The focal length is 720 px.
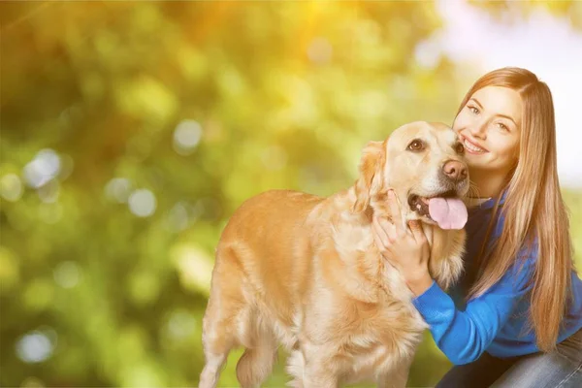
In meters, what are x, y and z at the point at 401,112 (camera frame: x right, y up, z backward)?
(0.49, 0.36, -3.21)

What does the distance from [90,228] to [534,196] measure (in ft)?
6.60

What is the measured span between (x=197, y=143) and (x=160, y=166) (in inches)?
7.5

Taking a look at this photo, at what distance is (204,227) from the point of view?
124 inches

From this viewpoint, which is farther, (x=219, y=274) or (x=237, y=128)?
(x=237, y=128)

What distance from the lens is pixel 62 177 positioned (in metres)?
3.16

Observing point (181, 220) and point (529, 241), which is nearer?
point (529, 241)

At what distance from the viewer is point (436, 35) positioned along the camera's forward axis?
3213 mm

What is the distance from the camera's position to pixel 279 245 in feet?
6.59

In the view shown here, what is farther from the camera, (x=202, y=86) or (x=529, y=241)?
(x=202, y=86)

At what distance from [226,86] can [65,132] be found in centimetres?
73

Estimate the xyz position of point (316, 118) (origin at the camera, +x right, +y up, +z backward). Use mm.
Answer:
(113, 330, -3172)

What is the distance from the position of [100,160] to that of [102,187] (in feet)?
0.39

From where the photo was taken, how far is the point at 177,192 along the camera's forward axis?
3188 millimetres

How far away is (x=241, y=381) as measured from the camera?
2.32 meters

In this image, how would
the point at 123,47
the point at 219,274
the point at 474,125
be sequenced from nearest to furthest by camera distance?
the point at 474,125, the point at 219,274, the point at 123,47

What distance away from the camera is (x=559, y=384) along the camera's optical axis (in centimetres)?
194

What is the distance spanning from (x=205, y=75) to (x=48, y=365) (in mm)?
1464

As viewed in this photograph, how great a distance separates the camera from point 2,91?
10.3ft

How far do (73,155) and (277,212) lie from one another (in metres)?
1.43

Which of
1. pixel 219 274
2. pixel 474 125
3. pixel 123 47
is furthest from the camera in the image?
pixel 123 47

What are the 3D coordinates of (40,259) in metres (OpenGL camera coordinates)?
(-1.10, -0.29, -3.16)

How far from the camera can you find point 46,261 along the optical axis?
3162mm
